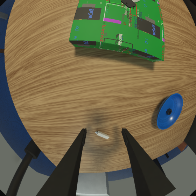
Gripper needs to face the box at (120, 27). What's the shift across and up/down, in centimetres? Reply in plain English. 2.8 centimetres to the right and 17.9 centimetres up, roughly.
Would a 4 centimetres advance of the TCP along its approach vector fall short of the bowl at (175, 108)? Write 1 for yes and 0 for no. 1
After a 3 centimetres push forward along its pointing axis, is the end effector still shy of the plug? Write 1 for yes and 0 for no. 1
Which way must you shift to be aligned with the nut: left or right? Reply in plain English. For the nut, it's right.
side-to-side offset of the bowl from fingertips
I need it in centimetres. Reply in plain English. Probably 25.8 centimetres to the right.
Tell me how much farther the gripper must advance to line up with the box. I need it in centimetres. Reply in plain English. Close to 2.8 centimetres.
After going 3 centimetres forward, am I still short of the nut? Write 1 for yes and 0 for no. 1
